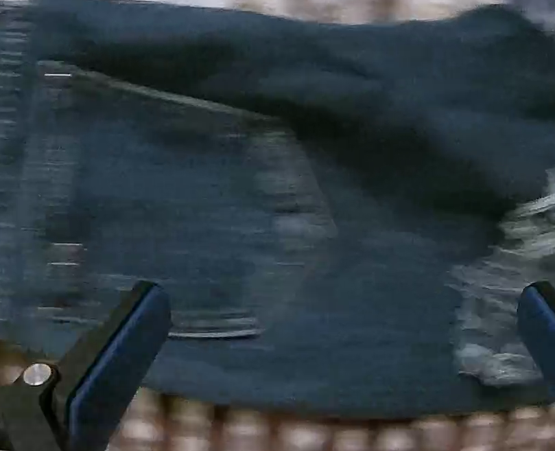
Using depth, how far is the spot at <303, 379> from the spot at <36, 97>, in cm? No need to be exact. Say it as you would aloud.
fifteen centimetres
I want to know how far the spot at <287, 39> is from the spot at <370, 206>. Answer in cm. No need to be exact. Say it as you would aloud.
seven centimetres
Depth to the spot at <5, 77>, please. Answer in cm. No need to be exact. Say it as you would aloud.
fourteen centimetres
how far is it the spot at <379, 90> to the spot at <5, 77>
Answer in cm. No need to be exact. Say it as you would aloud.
sixteen centimetres
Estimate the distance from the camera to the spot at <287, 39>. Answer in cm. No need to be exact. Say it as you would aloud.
fourteen centimetres
